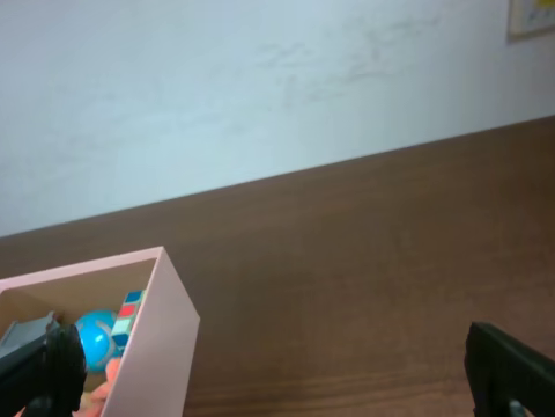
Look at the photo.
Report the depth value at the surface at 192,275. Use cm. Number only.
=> 47.7
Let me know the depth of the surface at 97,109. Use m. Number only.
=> 0.586
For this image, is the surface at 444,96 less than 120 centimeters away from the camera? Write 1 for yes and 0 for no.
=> 1
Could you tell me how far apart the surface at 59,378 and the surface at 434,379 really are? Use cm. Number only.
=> 29.4
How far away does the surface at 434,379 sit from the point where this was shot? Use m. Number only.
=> 0.299
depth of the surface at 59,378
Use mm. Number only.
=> 82
